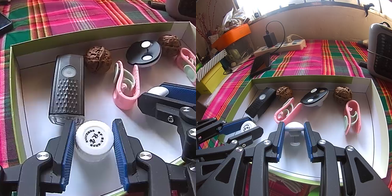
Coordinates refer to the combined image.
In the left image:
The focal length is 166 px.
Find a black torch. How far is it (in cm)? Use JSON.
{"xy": [68, 88], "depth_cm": 13.4}
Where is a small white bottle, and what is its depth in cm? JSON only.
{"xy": [93, 137], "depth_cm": 10.8}
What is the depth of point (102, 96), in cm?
15.9
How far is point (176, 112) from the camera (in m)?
0.106
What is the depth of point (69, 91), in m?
0.132
